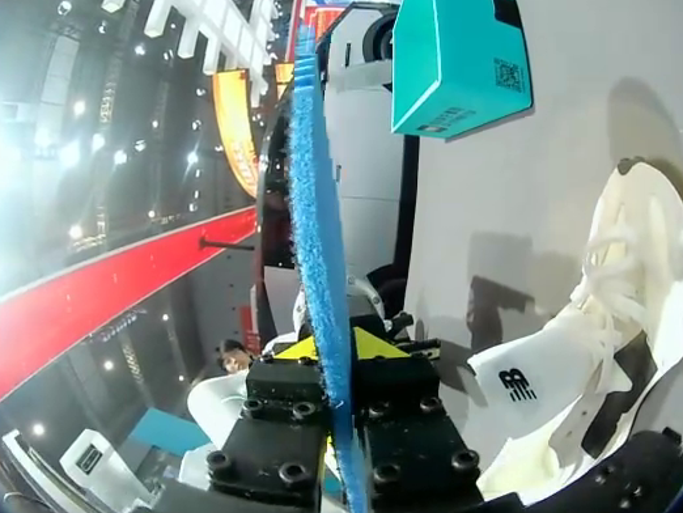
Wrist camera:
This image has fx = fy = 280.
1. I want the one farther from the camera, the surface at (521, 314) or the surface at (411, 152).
the surface at (411, 152)
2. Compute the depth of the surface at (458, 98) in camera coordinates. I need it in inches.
11.8in
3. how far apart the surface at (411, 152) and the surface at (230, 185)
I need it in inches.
179.7in
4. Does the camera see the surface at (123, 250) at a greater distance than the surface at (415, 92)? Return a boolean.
true
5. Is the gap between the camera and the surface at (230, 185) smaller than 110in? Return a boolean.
false
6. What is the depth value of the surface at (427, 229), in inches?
30.8in
